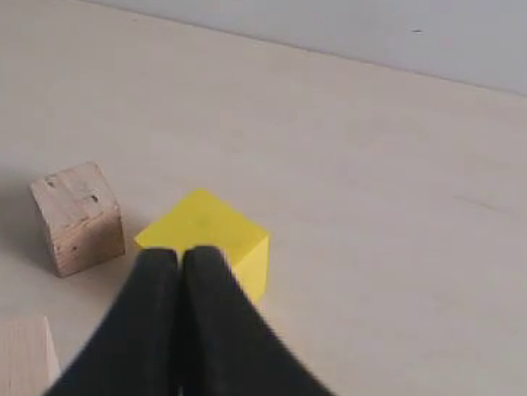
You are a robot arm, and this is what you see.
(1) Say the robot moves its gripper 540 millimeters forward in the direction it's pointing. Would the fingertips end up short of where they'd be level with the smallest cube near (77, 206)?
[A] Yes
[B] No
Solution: [B] No
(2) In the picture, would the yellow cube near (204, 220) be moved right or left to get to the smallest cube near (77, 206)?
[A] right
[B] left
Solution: [B] left
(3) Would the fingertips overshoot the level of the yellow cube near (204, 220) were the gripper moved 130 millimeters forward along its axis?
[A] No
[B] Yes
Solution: [A] No
